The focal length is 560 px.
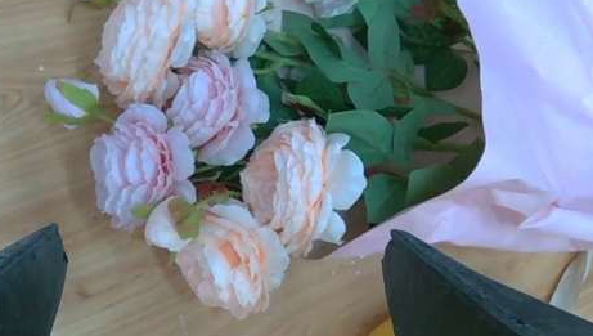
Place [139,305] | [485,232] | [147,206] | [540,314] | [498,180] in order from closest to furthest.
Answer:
[540,314] → [147,206] → [498,180] → [139,305] → [485,232]

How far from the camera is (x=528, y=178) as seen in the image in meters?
0.311

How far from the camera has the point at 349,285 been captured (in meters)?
0.378

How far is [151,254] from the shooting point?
0.333 metres

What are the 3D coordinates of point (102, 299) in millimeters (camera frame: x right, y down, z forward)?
(-115, 78, 318)

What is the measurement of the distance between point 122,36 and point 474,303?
0.824 ft

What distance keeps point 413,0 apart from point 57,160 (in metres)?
0.252

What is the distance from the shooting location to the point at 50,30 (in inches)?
13.10

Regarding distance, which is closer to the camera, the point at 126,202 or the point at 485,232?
the point at 126,202

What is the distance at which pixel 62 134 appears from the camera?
32.5 centimetres

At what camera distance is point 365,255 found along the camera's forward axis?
1.267 feet

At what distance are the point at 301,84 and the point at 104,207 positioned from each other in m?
0.138

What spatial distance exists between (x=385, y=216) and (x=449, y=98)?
0.424 feet

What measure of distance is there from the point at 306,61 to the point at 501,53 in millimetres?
119

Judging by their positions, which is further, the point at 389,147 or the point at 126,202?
the point at 389,147

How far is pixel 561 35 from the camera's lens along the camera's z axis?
39.0 centimetres

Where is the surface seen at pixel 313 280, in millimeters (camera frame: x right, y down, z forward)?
(10, 74, 369)

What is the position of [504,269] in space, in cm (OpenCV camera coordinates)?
(15.0, 7.4, 42.5)

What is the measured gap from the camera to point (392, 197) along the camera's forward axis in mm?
341

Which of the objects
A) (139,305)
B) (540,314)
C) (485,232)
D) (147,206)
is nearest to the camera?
(540,314)

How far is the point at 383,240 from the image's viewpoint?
34.2 cm

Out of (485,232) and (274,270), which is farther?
(485,232)

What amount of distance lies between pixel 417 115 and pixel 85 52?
0.209 metres
